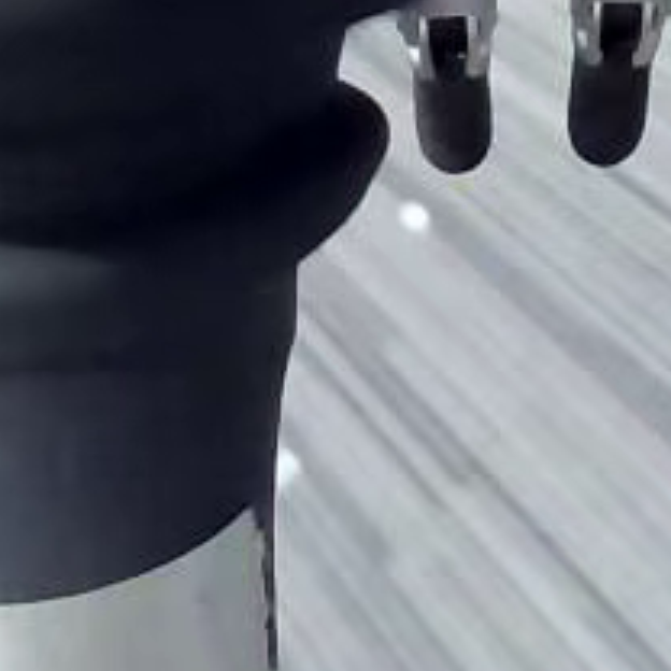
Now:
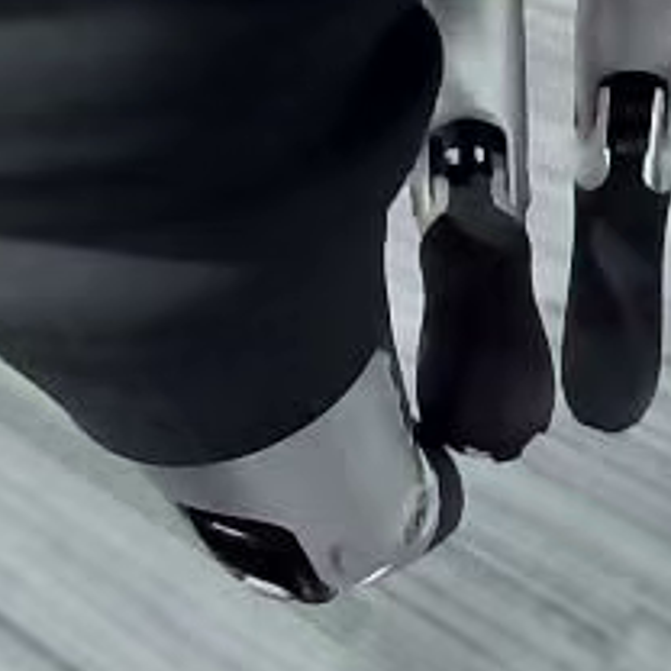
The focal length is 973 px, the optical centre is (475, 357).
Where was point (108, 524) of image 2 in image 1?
[595, 409]
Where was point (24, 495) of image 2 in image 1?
[518, 365]
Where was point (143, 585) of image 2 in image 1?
[623, 475]
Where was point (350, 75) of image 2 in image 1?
on the gripper
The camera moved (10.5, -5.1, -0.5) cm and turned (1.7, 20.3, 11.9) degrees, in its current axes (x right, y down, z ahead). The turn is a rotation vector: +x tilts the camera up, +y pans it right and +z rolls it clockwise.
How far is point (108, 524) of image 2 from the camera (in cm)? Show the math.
Match in image 1: (595, 409)
Lens distortion: small
With the camera's turn undone = (595, 409) rotated by (-1.7, -20.3, -11.9) degrees = (260, 449)
Shift in x = 260 - 108 = 152 px
Pixels from centre = 260 - 475 = -215 px
Depth = (focal length × move right - pixels from centre × move ahead) / shift = (973 × 10.5 - (-215) × (-0.5)) / 152 = (10216.5 - 107.5) / 152 = 10109 / 152 = 66.5 cm
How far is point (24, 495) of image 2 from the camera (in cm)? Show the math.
Match in image 1: (518, 365)
Lens distortion: small
With the camera's turn undone = (518, 365) rotated by (-1.7, -20.3, -11.9) degrees = (170, 423)
Shift in x = 170 - 24 = 146 px
Pixels from centre = 170 - 475 = -305 px
Depth = (focal length × move right - pixels from centre × move ahead) / shift = (973 × 10.5 - (-305) × (-0.5)) / 146 = (10216.5 - 152.5) / 146 = 10064 / 146 = 68.9 cm
